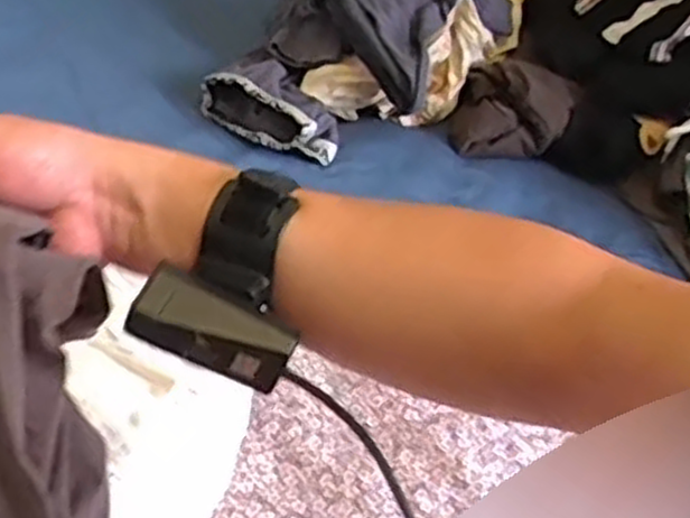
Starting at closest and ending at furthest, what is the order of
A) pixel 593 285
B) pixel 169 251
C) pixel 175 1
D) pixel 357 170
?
pixel 593 285
pixel 169 251
pixel 357 170
pixel 175 1

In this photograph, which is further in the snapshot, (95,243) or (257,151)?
(257,151)

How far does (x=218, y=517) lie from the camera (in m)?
0.648

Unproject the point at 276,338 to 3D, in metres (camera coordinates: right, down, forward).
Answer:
(-0.030, 0.034, 0.379)

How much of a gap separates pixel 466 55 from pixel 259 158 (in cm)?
26.9

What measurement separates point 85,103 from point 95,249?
51.8cm

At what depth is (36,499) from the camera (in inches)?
15.11

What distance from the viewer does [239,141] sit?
88.4cm

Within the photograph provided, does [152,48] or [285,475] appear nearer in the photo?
[285,475]

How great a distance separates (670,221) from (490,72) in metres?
0.247

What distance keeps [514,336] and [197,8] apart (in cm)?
79.1

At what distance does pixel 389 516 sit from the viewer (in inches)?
25.87

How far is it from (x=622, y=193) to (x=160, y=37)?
0.529 m

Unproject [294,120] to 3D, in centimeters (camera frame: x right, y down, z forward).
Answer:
(-4.9, -13.4, 85.3)

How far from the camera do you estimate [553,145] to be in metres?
0.939

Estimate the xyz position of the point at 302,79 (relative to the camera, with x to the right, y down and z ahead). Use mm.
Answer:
(-45, -194, 952)

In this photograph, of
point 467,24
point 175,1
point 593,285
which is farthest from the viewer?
point 175,1

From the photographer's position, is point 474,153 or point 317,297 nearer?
point 317,297

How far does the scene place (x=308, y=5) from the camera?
0.932 meters

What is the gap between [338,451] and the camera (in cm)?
69.3

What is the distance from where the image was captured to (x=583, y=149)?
0.957 metres

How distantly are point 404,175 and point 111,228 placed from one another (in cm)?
50.4

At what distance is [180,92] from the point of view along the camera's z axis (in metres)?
0.931
